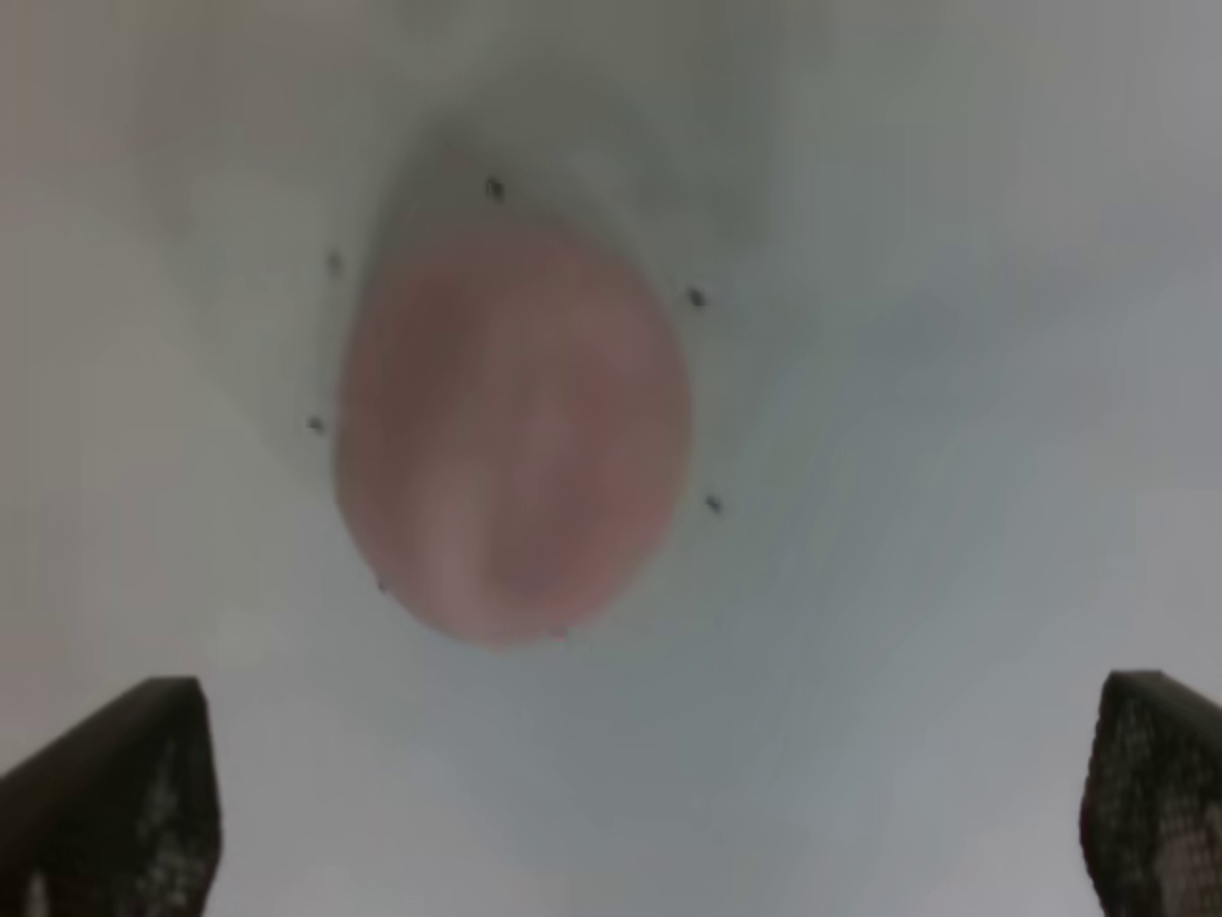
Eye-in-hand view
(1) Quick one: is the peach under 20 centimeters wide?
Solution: yes
